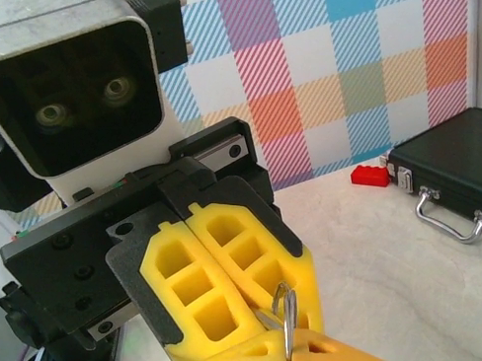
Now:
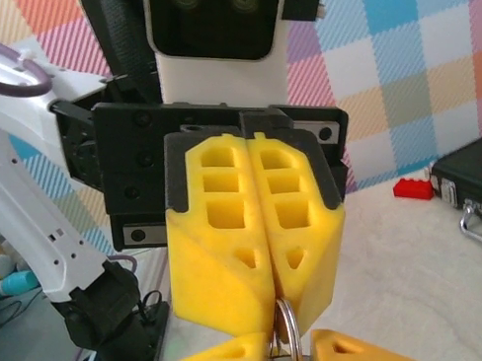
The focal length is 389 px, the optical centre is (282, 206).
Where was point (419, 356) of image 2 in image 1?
[383, 336]
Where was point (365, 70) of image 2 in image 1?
[324, 57]
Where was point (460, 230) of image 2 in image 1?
[416, 215]
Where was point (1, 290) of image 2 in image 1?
out of view
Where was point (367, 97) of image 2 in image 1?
[326, 84]
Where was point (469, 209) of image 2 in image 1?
[425, 196]
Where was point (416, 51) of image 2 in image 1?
[373, 41]
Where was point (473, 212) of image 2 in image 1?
[428, 198]
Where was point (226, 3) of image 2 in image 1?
moved
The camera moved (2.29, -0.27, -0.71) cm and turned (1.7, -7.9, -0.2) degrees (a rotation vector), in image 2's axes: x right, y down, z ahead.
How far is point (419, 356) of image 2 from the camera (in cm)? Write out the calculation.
Same point in image 1: (383, 336)
Lens distortion: small
Without the rotation = (383, 336) rotated by (-1.7, 7.9, 0.2) degrees = (444, 356)
Parallax in x = 444 − 419 = 25 px
Pixels from centre = 444 − 282 = 162 px
Depth = (focal length × move right − pixels from centre × move ahead) / parallax = (389 × 2.29 − 162 × (-0.71)) / 25 = (890.81 − (-115.02)) / 25 = 1005.83 / 25 = 40.2 cm
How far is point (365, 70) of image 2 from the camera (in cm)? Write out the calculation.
Same point in image 1: (324, 57)
Lens distortion: small
Without the rotation = (324, 57) rotated by (-1.7, 7.9, 0.2) degrees = (379, 67)
Parallax in x = 379 − 365 = 14 px
Pixels from centre = 379 − 282 = 97 px
Depth = (focal length × move right − pixels from centre × move ahead) / parallax = (389 × 2.29 − 97 × (-0.71)) / 14 = (890.81 − (-68.87)) / 14 = 959.68 / 14 = 68.5 cm
